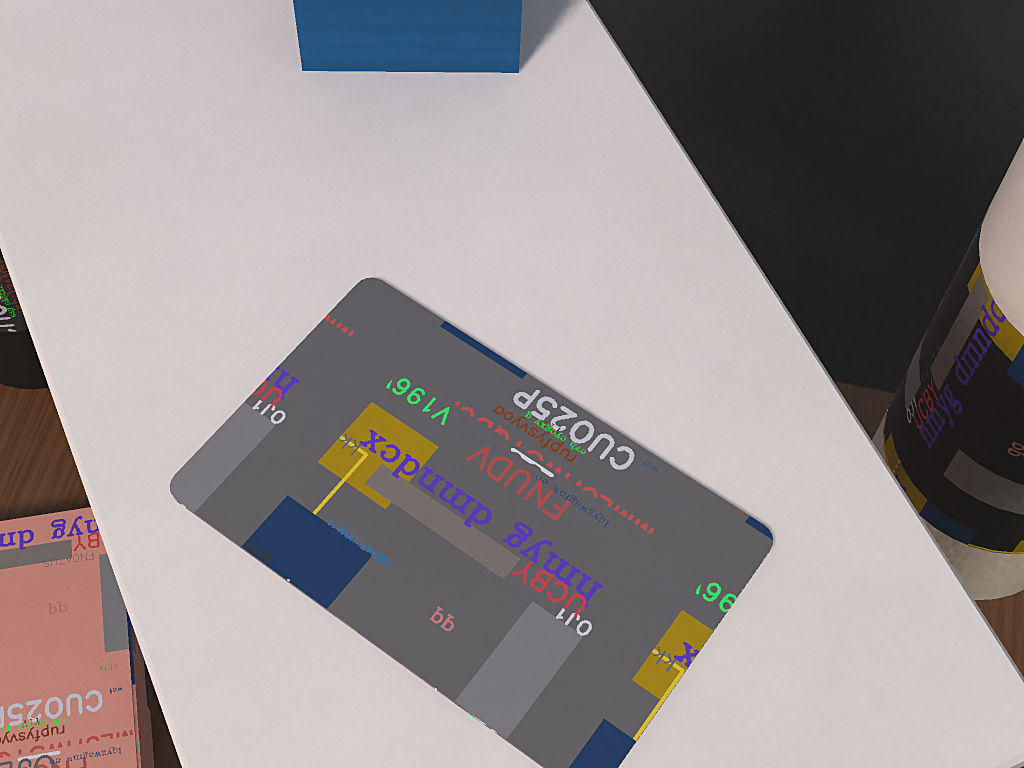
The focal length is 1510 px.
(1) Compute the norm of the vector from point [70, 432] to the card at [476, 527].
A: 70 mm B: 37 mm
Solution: A
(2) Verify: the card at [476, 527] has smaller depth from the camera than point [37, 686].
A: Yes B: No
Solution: A
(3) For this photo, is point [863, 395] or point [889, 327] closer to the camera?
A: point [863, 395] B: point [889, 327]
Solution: A
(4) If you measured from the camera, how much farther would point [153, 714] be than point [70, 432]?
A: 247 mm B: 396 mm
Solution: A
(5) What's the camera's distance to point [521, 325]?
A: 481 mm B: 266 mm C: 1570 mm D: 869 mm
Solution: B
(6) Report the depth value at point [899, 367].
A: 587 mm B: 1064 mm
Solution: B
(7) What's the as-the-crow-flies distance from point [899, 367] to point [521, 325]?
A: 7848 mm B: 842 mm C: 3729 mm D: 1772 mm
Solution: B
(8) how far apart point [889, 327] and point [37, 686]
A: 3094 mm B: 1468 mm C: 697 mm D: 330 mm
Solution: C
